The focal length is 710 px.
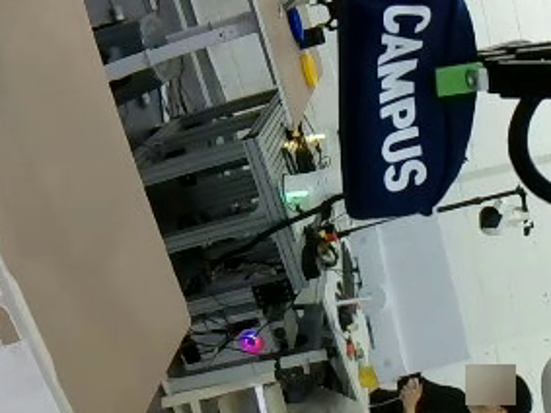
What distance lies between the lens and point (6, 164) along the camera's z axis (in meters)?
0.68

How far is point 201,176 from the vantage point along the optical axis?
9.040 feet

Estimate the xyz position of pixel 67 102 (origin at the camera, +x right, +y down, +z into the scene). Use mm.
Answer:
(-255, -130, 836)

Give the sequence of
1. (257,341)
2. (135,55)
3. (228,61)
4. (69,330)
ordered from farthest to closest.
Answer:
(228,61)
(257,341)
(135,55)
(69,330)

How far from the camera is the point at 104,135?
3.009ft

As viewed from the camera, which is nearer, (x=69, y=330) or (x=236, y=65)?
(x=69, y=330)

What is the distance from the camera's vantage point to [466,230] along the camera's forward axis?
4.23 m

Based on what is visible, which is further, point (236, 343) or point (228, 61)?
point (228, 61)

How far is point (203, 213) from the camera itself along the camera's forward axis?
2786 millimetres

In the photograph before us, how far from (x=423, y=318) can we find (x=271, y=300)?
2.024ft

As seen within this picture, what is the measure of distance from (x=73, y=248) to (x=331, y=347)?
6.704ft

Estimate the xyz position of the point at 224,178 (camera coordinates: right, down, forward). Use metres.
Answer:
(-0.197, -0.111, 2.739)

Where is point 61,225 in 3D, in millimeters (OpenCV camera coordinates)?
(-236, 16, 757)

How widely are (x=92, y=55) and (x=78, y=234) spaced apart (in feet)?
0.90

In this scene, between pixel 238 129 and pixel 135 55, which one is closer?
pixel 135 55

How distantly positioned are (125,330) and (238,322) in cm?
210.2

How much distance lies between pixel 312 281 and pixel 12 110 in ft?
7.13

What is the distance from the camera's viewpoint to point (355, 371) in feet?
8.95

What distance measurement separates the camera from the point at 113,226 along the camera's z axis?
881mm

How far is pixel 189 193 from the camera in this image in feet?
9.17

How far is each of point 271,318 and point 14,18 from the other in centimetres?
225.4

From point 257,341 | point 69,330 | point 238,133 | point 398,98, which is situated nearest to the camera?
point 398,98

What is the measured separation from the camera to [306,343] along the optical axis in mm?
2915
